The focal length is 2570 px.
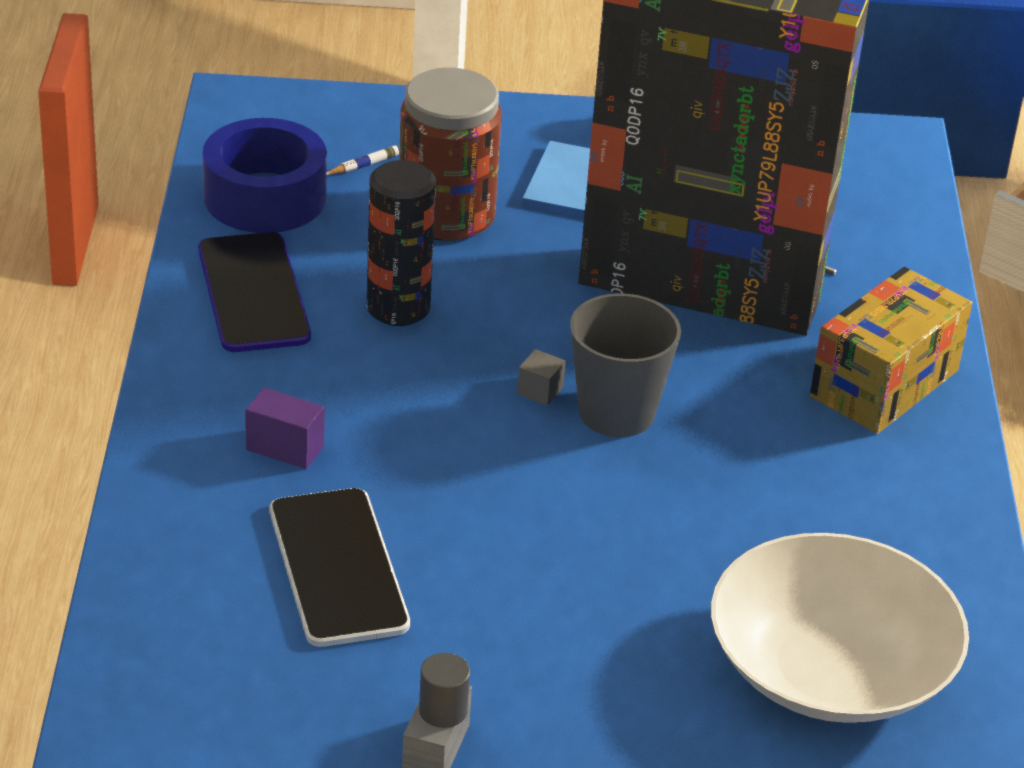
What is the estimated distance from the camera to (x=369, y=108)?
2365 mm

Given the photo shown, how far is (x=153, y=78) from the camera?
12.615 feet

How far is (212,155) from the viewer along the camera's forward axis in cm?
220.7

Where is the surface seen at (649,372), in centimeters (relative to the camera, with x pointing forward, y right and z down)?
(196.9, 10.5, -0.9)

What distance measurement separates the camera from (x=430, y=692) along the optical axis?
1.697 metres

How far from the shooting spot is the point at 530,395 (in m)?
2.047

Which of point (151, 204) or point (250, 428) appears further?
point (151, 204)

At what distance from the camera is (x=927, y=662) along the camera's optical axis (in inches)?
71.55

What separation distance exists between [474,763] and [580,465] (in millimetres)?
324

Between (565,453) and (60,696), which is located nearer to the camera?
(60,696)

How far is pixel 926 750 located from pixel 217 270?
0.736m

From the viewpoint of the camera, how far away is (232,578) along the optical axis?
1870 mm

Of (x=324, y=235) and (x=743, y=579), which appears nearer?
(x=743, y=579)

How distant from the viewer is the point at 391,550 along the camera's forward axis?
1903mm

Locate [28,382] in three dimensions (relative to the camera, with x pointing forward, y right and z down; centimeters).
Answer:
(327.5, -61.7, -0.2)

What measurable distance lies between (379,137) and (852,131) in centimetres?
43.9

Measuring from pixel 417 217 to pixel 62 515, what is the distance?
1.176 metres
